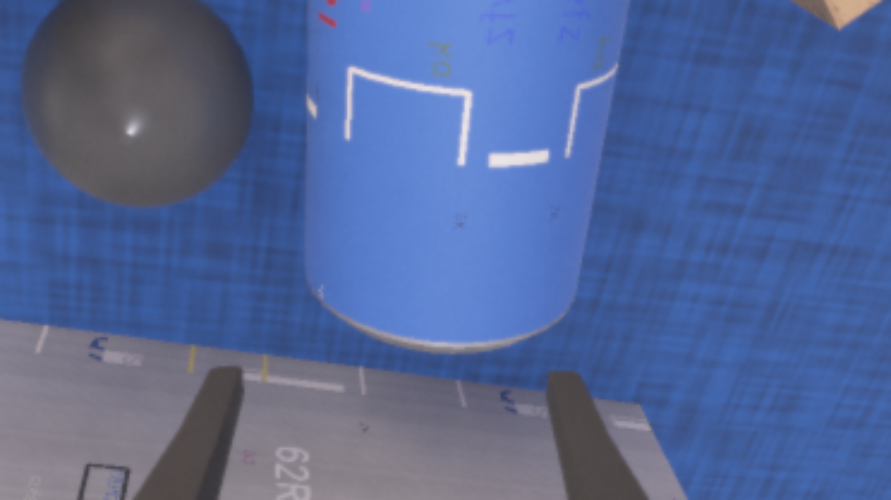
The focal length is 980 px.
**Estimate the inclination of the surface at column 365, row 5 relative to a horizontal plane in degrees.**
46 degrees

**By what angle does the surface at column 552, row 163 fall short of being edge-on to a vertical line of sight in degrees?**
63 degrees

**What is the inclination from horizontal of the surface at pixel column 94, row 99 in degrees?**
23 degrees

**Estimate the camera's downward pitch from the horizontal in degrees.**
60 degrees

